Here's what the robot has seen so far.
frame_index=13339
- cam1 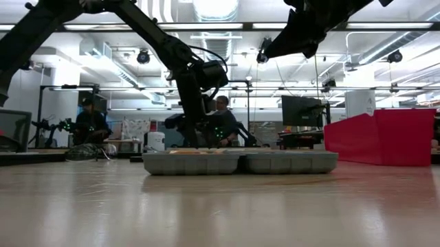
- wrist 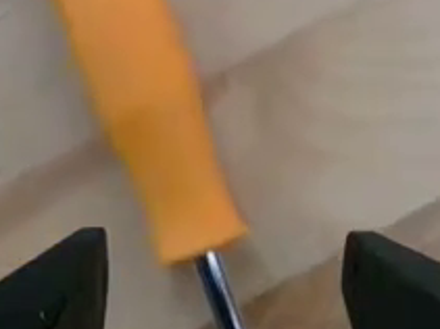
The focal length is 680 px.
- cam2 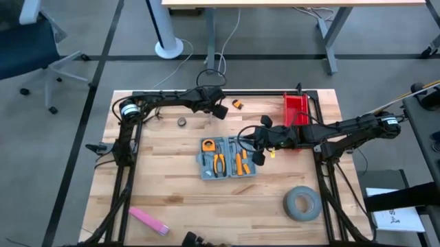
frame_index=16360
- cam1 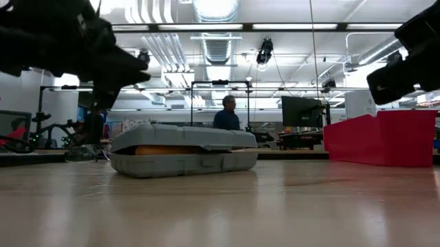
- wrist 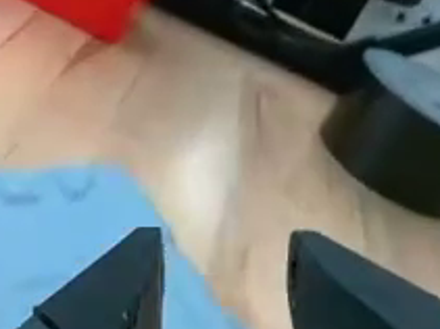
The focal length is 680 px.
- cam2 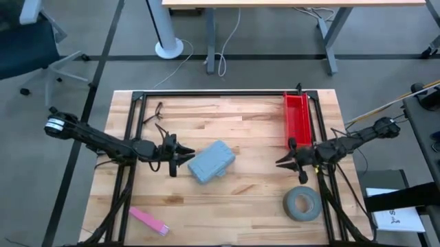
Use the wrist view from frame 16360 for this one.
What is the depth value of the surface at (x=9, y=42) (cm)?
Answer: around 47 centimeters
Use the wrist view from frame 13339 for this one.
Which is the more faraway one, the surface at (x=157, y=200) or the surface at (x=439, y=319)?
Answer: the surface at (x=157, y=200)
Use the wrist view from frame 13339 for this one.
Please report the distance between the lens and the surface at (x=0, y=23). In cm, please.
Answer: around 15 centimeters
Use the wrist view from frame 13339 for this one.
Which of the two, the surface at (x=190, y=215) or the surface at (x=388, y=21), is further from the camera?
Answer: the surface at (x=388, y=21)
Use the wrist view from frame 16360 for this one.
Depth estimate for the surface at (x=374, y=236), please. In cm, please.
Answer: around 48 centimeters
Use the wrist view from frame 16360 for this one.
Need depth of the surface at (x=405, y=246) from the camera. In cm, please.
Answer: around 49 centimeters
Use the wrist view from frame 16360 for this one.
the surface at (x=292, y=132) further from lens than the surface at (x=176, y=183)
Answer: yes
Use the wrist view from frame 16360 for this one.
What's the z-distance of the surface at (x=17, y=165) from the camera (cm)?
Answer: around 36 centimeters
